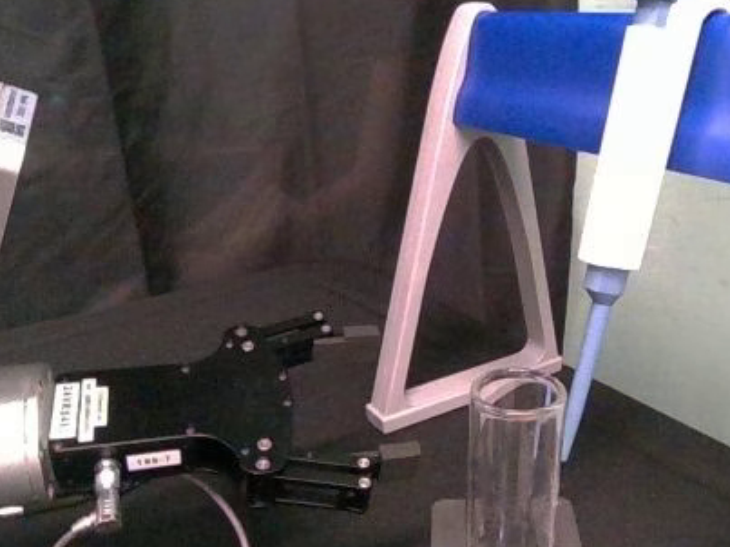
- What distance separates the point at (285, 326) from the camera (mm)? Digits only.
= 365
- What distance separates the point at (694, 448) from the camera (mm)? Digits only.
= 459
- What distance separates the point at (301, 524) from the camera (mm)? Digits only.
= 414
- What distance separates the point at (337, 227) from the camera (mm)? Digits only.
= 835
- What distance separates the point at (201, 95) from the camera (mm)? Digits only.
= 721
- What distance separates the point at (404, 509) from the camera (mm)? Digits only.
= 424
